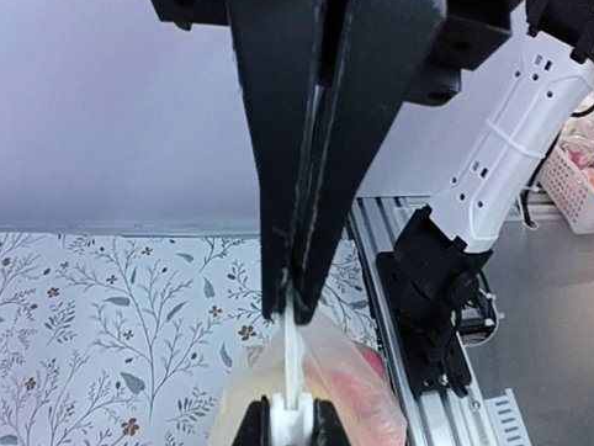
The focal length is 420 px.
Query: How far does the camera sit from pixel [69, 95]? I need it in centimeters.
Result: 46.1 centimeters from the camera.
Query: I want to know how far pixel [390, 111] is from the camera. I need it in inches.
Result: Around 3.1 inches.
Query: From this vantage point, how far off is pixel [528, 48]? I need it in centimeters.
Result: 28.1 centimeters.
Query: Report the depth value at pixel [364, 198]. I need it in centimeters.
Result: Depth: 63.3 centimeters.
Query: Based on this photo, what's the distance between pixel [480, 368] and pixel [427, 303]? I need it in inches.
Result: Around 4.3 inches.
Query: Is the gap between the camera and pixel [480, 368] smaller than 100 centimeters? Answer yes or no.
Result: yes
